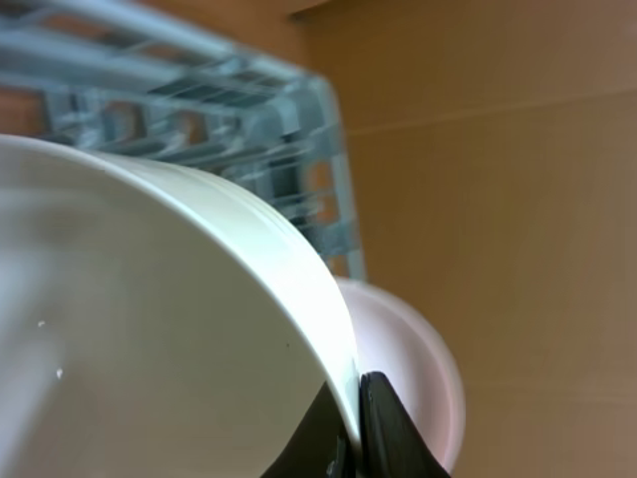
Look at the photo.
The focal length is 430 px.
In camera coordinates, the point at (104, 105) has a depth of 29.4 centimeters.
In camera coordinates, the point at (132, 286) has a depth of 13.7 centimeters.
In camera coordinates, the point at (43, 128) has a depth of 26.6 centimeters.
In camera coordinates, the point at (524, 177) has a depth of 51.1 centimeters.
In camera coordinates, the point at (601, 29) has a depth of 45.4 centimeters.
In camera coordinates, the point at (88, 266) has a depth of 13.2 centimeters.
